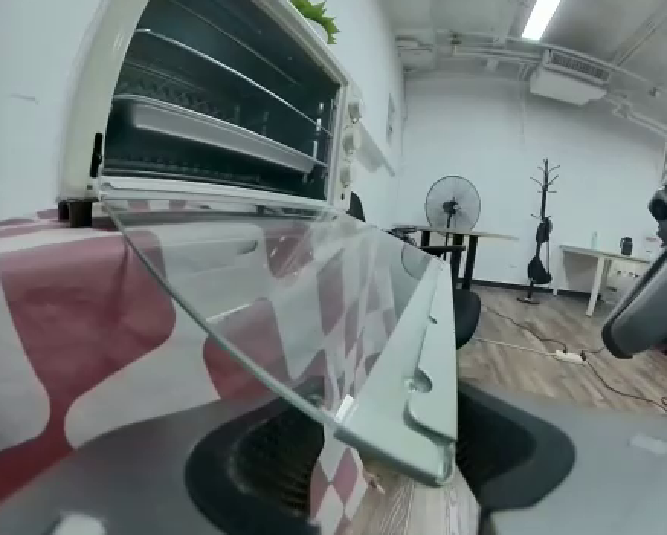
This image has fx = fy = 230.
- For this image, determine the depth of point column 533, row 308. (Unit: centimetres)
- 176.3 cm.
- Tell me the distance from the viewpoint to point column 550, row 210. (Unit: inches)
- 79.1 in.
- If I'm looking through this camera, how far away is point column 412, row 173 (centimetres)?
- 268.6 cm.
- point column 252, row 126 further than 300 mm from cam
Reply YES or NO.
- YES.
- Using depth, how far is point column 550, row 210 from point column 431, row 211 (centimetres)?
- 153.7 cm.
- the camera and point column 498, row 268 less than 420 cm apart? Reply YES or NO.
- YES.
